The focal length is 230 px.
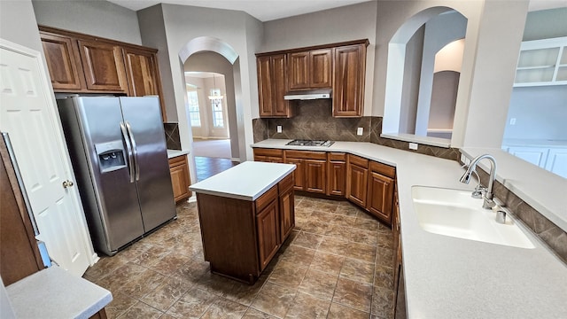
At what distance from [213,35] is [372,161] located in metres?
2.98

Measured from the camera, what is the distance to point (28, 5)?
1.83m

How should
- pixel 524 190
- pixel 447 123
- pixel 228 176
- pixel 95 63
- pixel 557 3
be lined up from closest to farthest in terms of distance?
1. pixel 524 190
2. pixel 228 176
3. pixel 95 63
4. pixel 557 3
5. pixel 447 123

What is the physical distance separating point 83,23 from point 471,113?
446cm

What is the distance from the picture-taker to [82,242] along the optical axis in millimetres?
2281

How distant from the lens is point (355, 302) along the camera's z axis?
1822 millimetres

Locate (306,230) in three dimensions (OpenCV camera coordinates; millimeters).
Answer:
(279, 880, 2881)

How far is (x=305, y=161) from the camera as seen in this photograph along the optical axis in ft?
12.0

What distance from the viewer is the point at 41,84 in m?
1.93

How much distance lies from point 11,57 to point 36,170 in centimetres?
82

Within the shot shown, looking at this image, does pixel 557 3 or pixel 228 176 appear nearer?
pixel 228 176

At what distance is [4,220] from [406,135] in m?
3.82

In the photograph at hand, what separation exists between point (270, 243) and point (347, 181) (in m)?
1.74

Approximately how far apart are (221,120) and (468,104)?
10.1 meters

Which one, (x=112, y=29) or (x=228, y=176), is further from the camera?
(x=112, y=29)

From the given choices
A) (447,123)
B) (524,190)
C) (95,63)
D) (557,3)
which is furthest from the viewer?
(447,123)

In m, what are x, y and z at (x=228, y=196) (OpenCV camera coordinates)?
(-0.44, 0.29, 1.86)

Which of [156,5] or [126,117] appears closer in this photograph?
[126,117]

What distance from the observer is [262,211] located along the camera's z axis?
196 centimetres

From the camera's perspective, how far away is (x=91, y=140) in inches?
89.3

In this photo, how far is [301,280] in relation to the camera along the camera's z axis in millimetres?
2072

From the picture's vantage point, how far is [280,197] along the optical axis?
230cm

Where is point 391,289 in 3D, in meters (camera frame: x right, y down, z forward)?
(0.89, 1.08, 1.94)
